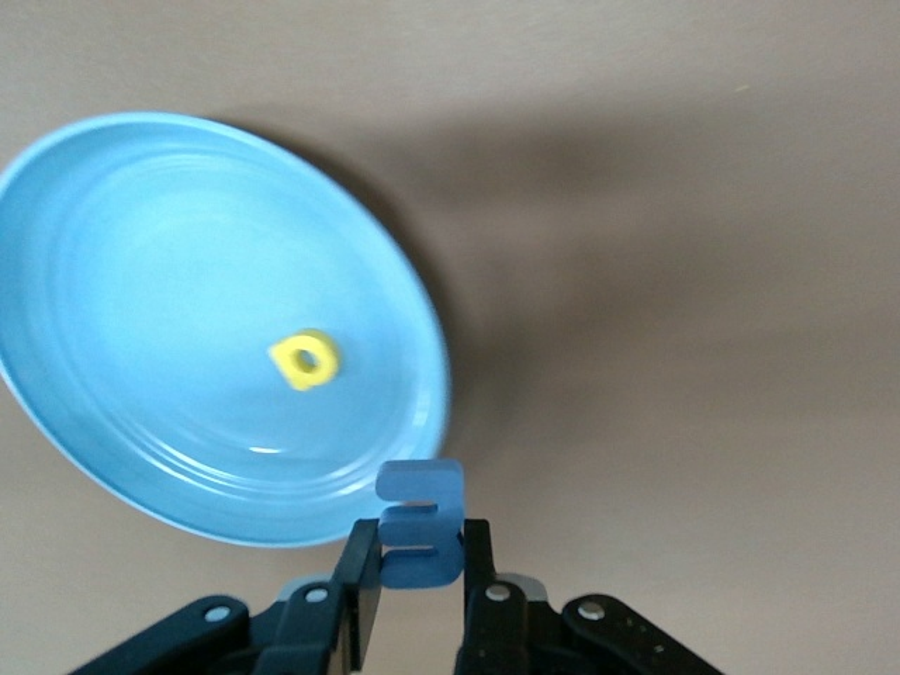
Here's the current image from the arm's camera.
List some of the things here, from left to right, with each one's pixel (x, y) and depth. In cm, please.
blue plate: [206, 324], 23.4 cm
yellow plastic ring: [305, 359], 23.4 cm

